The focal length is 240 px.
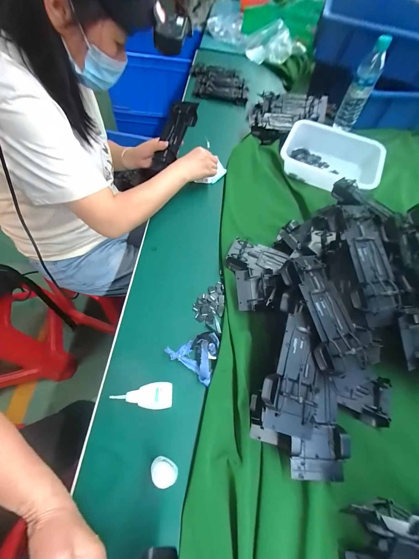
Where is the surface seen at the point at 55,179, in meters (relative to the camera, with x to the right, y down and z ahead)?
(-0.260, -0.167, 0.401)

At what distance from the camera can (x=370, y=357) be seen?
344 mm

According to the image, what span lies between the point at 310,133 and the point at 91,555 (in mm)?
904

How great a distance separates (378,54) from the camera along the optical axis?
2.053 feet

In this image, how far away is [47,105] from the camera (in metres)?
0.38

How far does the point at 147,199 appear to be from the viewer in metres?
0.47

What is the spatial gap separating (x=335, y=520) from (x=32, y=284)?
0.89 meters

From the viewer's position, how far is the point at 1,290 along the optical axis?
0.70 metres

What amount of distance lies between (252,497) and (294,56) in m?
1.41

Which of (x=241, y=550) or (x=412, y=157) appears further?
(x=412, y=157)

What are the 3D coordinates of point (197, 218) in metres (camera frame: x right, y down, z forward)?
(-0.029, -0.150, 0.592)

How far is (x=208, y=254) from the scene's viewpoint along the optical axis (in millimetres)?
603

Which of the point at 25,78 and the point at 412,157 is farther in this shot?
the point at 412,157

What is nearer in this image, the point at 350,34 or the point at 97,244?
the point at 97,244

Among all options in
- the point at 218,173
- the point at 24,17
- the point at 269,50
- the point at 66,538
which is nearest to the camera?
the point at 66,538

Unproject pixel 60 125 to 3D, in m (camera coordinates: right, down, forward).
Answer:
(-0.239, -0.247, 0.384)

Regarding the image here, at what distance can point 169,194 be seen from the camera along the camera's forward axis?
51.1cm

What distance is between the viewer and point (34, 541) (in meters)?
0.24

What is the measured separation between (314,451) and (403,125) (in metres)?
1.05

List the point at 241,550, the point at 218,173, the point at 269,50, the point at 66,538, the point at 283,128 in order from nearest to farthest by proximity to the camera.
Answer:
the point at 66,538 < the point at 241,550 < the point at 218,173 < the point at 283,128 < the point at 269,50

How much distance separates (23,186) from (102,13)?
0.30 meters

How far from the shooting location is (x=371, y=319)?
1.144ft

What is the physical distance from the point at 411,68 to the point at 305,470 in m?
1.20
